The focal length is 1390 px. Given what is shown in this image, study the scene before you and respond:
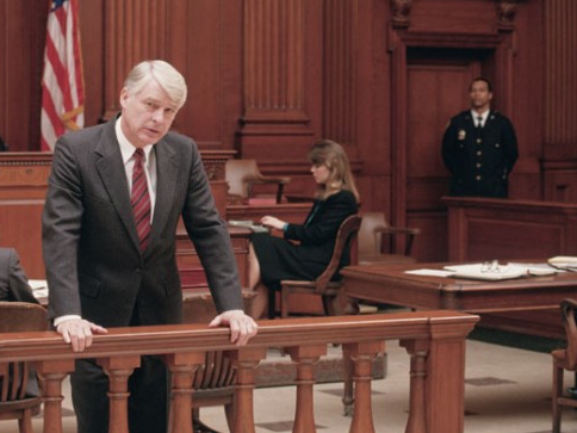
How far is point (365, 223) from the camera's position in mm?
11337

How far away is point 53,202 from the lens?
394 centimetres

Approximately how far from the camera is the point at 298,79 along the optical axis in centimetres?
1245

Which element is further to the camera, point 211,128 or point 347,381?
point 211,128

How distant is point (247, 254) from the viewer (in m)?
8.75

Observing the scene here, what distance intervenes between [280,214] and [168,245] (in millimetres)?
6518

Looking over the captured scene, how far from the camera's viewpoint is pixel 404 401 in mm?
7888

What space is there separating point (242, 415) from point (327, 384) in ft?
15.3

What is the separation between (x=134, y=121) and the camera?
3.94m

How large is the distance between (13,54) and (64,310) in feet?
26.9

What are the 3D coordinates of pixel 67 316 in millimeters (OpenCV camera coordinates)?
(-600, 272, 3743)

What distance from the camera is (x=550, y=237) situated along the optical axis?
1048 cm

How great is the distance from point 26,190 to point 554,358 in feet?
12.3

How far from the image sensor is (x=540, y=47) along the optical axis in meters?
13.9

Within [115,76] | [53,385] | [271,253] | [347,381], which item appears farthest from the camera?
[115,76]

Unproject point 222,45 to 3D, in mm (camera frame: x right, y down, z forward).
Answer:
(-586, -1512, 12256)

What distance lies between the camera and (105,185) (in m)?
3.99

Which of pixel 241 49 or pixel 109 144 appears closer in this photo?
pixel 109 144

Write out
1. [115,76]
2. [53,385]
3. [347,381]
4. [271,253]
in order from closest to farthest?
[53,385], [347,381], [271,253], [115,76]

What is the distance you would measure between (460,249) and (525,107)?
9.65 feet

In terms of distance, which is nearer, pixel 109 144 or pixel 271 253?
pixel 109 144

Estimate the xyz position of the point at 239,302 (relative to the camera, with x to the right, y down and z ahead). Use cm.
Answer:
(-14, 25, 403)

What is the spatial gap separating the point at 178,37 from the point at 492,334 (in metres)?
3.82
